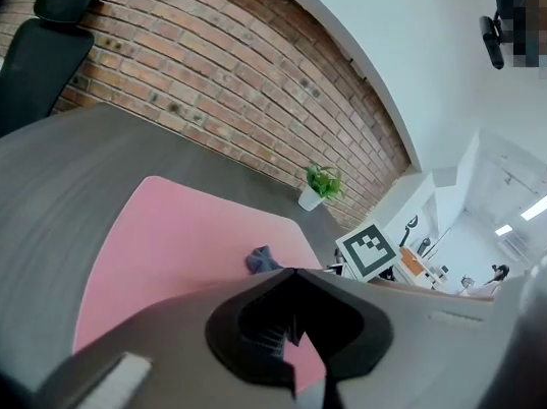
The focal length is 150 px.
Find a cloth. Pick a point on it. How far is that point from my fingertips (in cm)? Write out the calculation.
Where the fingertips would meet: pixel (304, 267), depth ≈ 11.0 cm
Cloth: pixel (262, 259), depth ≈ 27.8 cm
Forward = object depth − fingertip depth = 27.8 − 11.0 = 16.8 cm
Right of the fingertips ≈ -6.8 cm
Down from the fingertips ≈ 6.7 cm
Straight-line distance = √(forward² + right² + down²) = √(16.8² + (-6.8)² + 6.7²) = 19.3 cm
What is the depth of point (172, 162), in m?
0.351
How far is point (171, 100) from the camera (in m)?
0.422
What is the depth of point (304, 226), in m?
0.548
